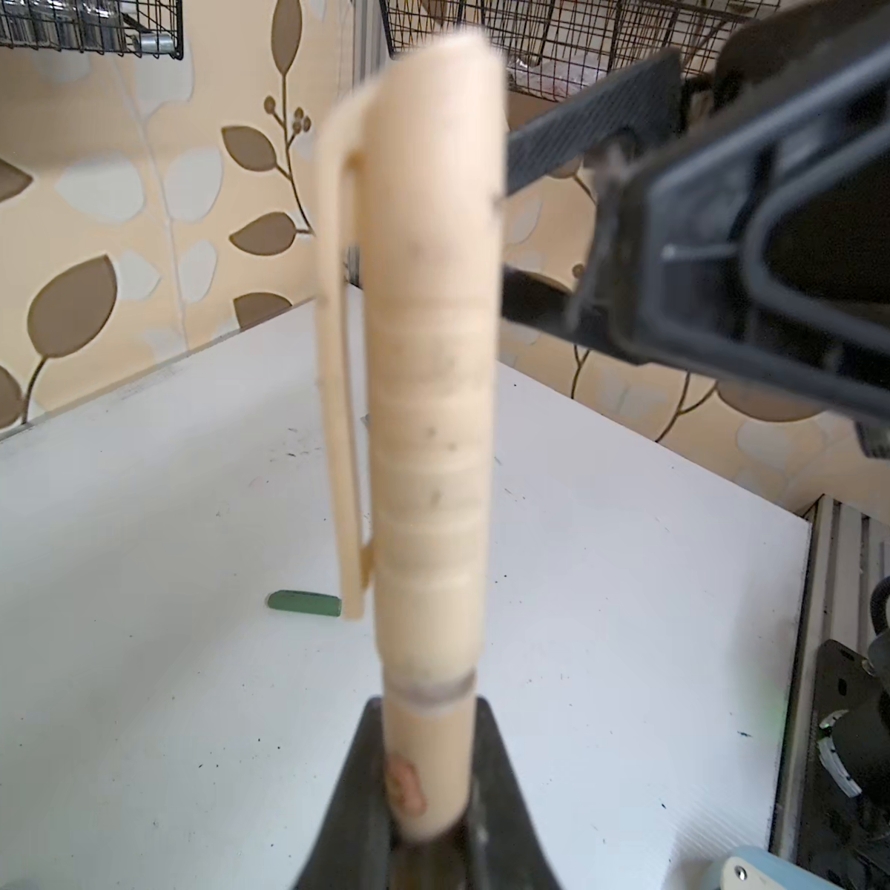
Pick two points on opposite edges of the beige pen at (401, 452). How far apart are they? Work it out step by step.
Real span ≈ 8.0 cm
Opposite edges: (391, 811), (413, 52)
Apparent span = √((413 - 391)² + (811 - 52)²) = 759 px
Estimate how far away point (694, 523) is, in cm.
52.9
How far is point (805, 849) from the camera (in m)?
0.32
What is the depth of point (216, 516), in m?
0.46
